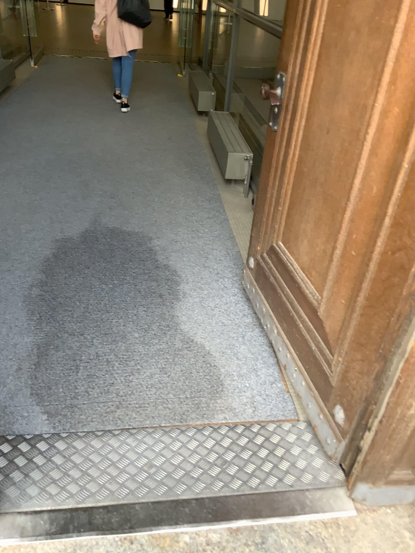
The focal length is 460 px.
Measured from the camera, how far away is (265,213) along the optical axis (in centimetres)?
204

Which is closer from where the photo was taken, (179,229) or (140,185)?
(179,229)

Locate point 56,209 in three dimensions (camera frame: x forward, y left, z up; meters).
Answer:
(3.12, 1.04, 0.45)

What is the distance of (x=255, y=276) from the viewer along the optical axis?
2.26 metres

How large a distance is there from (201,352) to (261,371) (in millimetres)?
288

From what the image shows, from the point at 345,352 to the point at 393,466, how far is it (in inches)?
14.5

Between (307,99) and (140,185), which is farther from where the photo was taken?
(140,185)

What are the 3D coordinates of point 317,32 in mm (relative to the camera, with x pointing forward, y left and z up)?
(1479, -353, 783)

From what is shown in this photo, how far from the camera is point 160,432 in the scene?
5.58ft

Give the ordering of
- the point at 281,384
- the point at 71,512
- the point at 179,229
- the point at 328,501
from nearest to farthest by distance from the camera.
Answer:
1. the point at 71,512
2. the point at 328,501
3. the point at 281,384
4. the point at 179,229

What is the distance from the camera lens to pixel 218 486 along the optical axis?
150 centimetres

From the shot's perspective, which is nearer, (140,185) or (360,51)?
(360,51)

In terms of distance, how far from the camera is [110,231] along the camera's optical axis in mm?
2939

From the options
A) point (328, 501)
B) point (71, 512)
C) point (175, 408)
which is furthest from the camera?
point (175, 408)

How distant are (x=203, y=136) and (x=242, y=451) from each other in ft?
12.3

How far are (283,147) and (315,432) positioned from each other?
1.09m

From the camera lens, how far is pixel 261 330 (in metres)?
2.22

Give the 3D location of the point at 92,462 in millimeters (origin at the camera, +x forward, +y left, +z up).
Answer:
(1558, 393, -637)

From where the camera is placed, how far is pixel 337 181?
144cm

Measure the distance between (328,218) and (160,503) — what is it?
3.46 ft

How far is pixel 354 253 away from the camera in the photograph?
1.36m

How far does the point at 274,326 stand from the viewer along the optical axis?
2023 millimetres

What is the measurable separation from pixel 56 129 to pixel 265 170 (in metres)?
3.23
